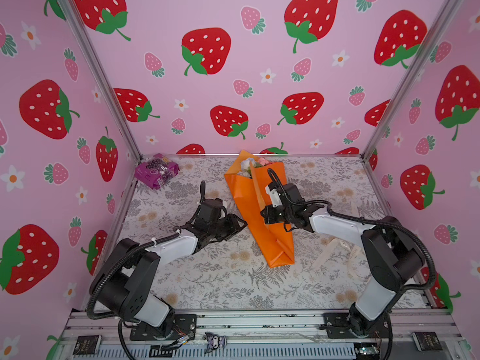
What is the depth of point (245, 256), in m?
0.90
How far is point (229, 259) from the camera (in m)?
0.90
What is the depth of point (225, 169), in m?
1.19
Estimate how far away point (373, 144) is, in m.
1.20
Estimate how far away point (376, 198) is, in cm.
108.5
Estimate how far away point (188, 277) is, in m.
0.86
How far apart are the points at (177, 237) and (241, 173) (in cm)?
54.7
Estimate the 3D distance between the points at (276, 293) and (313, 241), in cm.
25.1
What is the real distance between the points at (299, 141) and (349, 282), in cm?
67.4
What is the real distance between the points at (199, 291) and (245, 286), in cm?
16.1
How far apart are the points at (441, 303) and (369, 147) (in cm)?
71.3
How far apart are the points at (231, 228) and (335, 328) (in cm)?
44.9
